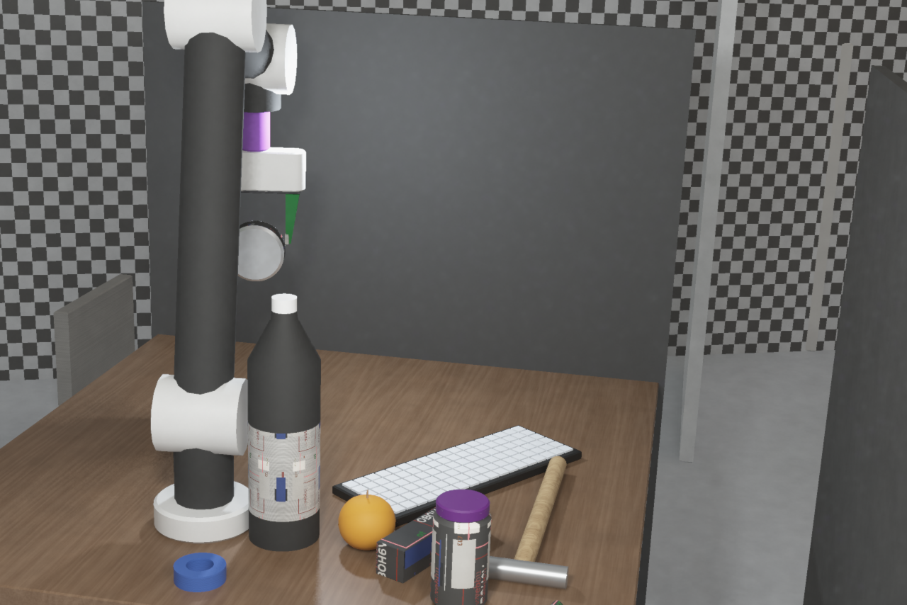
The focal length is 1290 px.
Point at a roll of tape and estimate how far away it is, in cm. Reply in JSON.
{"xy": [200, 572], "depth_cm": 147.7}
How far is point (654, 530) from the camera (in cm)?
302.3
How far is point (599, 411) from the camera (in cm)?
207.4
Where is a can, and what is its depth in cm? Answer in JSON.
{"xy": [259, 251], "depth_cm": 186.6}
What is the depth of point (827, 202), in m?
4.241
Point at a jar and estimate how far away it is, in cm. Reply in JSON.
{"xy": [460, 548], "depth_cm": 141.8}
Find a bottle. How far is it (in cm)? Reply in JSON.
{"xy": [283, 433], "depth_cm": 152.9}
